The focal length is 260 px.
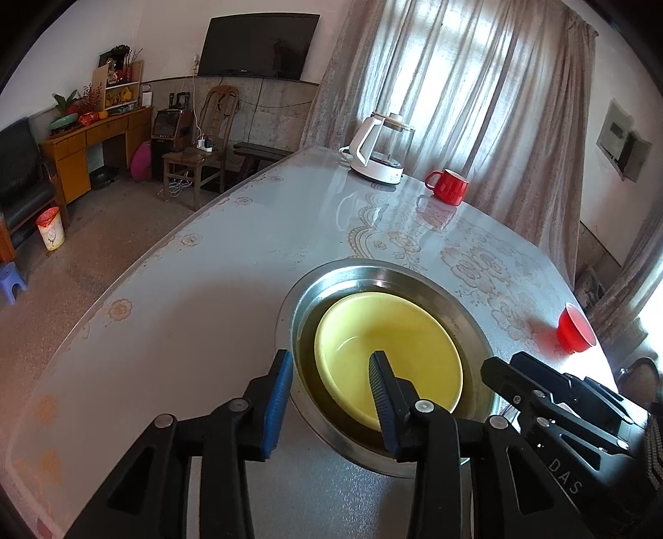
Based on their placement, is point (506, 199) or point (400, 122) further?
point (506, 199)

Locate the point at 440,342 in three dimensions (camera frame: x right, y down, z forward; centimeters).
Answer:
(9.2, 4.4, 19.5)

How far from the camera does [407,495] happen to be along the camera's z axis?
13.1 cm

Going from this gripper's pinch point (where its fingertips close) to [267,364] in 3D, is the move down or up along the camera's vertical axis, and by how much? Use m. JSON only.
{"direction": "down", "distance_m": 0.022}

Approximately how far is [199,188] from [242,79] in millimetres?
984

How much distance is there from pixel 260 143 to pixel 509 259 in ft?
6.519

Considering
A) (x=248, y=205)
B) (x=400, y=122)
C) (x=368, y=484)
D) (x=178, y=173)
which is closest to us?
(x=368, y=484)

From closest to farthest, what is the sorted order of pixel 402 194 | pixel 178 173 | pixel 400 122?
pixel 400 122 < pixel 402 194 < pixel 178 173

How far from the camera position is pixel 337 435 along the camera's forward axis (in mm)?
110

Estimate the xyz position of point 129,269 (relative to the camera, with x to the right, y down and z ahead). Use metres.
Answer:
(-0.209, -0.022, 0.205)

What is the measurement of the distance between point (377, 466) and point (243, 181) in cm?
44.6

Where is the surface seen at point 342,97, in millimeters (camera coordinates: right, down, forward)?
(94, -1343, 1405)

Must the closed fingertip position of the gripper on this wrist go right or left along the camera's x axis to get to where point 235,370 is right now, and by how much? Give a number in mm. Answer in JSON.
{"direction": "left", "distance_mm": 69}

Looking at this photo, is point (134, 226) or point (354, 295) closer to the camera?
point (354, 295)

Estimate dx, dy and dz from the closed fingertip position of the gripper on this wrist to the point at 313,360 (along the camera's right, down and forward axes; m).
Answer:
(-0.010, 0.010, 0.026)

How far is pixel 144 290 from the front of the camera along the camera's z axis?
0.642 ft

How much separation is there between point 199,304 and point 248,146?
1.966 m

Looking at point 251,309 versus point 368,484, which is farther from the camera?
point 251,309

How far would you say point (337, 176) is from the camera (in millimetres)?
534

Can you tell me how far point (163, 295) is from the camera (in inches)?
7.81

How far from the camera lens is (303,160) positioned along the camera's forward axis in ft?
1.861

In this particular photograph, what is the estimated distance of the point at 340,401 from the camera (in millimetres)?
135

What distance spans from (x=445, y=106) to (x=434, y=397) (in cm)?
183.4

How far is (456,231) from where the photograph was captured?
0.500 meters

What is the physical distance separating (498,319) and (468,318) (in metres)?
0.161

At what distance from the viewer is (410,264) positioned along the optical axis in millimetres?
341

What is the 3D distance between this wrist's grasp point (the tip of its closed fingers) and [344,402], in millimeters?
30
